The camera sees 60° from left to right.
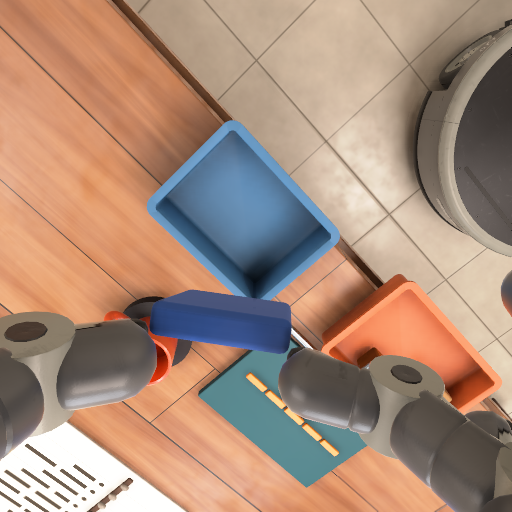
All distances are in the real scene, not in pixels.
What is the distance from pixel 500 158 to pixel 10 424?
3.833 ft

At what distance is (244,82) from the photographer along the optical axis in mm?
1231

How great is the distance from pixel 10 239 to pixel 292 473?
531 millimetres

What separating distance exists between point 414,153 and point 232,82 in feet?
1.78

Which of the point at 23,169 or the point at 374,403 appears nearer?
the point at 374,403

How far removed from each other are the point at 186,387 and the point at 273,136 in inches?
33.41

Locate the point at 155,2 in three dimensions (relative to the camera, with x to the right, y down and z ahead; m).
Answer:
(-0.266, -0.672, 1.165)

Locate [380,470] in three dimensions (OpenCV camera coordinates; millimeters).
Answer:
(197, 340, 696)

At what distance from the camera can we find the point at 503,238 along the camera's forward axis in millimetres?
1110

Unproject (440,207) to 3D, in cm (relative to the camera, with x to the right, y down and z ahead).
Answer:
(49.9, -13.1, 118.9)

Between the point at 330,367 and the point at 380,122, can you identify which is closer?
the point at 330,367

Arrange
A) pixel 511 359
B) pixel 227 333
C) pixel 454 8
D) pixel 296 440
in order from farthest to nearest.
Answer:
pixel 511 359 → pixel 454 8 → pixel 296 440 → pixel 227 333

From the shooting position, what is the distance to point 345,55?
1208 millimetres

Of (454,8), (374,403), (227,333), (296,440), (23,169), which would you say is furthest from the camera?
(454,8)

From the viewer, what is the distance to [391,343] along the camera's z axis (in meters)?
0.61

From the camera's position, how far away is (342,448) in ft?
2.19

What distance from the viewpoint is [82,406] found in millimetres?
126

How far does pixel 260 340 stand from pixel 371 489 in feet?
2.26

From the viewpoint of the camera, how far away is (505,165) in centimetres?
104.9

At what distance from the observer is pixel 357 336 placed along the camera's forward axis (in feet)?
2.00

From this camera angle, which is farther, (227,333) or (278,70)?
(278,70)

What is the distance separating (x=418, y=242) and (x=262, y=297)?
1005mm

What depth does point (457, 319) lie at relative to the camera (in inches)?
58.24
